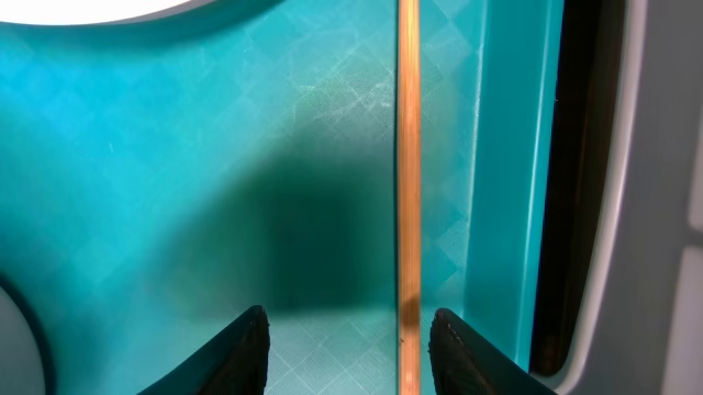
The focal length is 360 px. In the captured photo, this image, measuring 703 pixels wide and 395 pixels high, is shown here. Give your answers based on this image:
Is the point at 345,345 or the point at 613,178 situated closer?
the point at 613,178

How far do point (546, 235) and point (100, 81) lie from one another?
143 mm

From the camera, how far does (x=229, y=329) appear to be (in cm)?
7.8

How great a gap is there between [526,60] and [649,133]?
0.130ft

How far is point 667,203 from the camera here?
73 millimetres

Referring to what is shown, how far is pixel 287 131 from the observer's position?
0.112m

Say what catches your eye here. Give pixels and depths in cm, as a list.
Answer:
- chopstick (409, 165): 11.3 cm

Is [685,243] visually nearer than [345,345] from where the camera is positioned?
Yes

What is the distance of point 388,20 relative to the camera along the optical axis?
0.365ft

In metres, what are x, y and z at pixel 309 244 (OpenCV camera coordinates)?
(-0.013, 0.016, 0.115)

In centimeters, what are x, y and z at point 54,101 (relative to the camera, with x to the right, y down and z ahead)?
(-9.1, -2.9, 10.9)

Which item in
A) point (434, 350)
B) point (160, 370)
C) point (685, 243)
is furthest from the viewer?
point (160, 370)

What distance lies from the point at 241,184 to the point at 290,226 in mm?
20

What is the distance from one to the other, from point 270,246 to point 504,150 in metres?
0.079

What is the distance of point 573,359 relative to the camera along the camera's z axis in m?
0.088

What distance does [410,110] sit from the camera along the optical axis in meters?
0.112

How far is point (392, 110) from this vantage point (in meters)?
0.113

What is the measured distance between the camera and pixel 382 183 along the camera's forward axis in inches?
4.53
